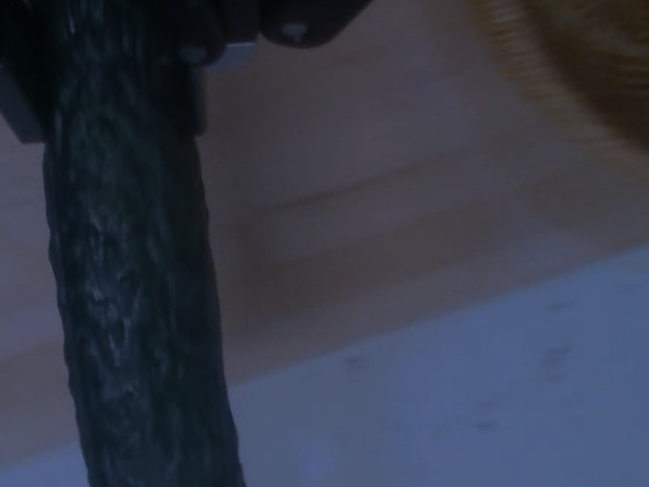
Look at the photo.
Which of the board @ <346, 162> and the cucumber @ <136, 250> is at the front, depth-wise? The cucumber.
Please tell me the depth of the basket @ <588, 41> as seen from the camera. Approximately 358 millimetres.
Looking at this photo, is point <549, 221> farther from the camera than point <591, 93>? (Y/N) Y.
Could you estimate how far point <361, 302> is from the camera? Approximately 394 millimetres.
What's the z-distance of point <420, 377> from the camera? Approximately 423 millimetres.
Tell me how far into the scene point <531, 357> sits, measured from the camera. Approximately 436 millimetres.
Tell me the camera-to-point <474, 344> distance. Approximately 425 millimetres.
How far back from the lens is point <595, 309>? Approximately 436 millimetres.
